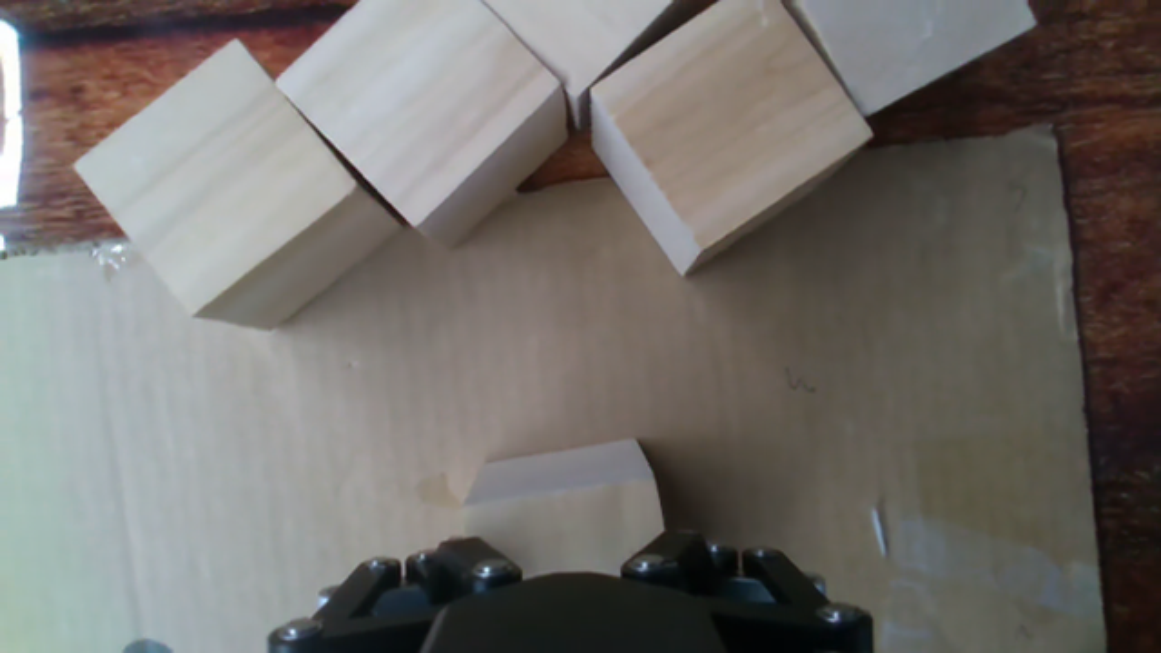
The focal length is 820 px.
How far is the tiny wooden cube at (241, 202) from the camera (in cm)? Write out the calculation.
True span ≈ 7.7 cm
Endpoints: (159, 98), (314, 295)
Span in pixels = √((314 - 159)² + (295 - 98)²) = 251 px
Depth = focal length × true span / span in pixels = 820 × 7.7 / 251 = 25.2 cm
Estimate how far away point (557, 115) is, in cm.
26.3
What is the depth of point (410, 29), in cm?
23.9
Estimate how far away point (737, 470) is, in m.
0.301
